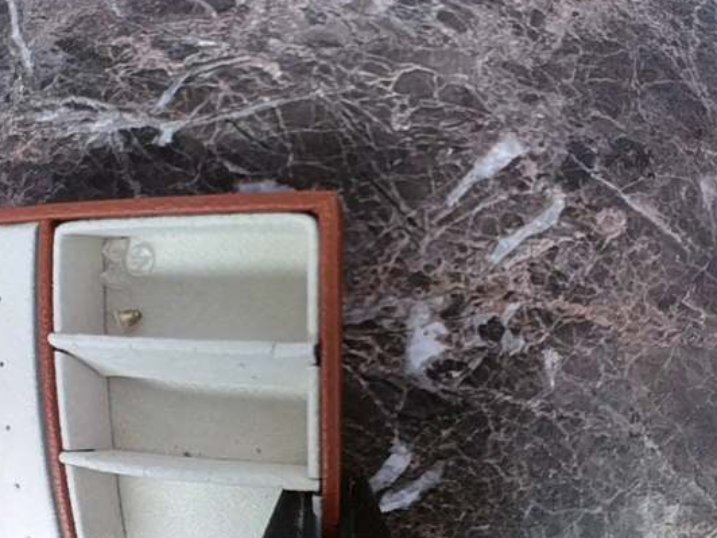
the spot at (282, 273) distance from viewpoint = 96 mm
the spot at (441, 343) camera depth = 100 mm
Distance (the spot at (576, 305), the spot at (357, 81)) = 72 mm
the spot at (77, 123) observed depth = 102 mm
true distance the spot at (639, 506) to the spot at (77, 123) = 181 mm
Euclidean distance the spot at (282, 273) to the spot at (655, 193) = 93 mm
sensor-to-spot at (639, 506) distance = 98 mm
